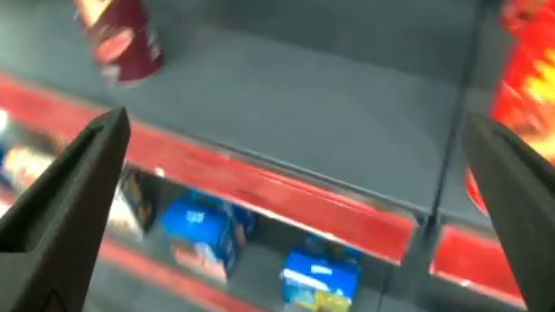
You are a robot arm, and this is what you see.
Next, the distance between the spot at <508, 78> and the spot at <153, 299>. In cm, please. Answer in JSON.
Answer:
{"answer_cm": 100.5}
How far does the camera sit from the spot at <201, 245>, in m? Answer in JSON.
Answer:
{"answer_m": 0.637}
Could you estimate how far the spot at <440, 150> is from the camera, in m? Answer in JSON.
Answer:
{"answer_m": 0.346}
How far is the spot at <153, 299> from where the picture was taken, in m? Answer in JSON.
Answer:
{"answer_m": 1.066}
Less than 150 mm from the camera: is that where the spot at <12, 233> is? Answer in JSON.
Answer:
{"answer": true}
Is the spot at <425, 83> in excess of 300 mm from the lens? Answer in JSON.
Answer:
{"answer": true}
